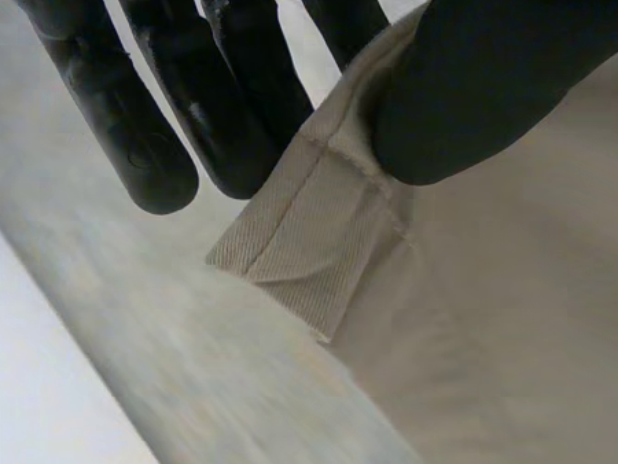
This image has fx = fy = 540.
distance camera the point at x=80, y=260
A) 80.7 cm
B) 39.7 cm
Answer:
A) 80.7 cm
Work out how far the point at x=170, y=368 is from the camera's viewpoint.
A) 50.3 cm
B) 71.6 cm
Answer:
B) 71.6 cm
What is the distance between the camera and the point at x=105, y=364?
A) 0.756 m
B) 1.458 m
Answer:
A) 0.756 m
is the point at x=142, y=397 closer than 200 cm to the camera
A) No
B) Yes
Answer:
B) Yes
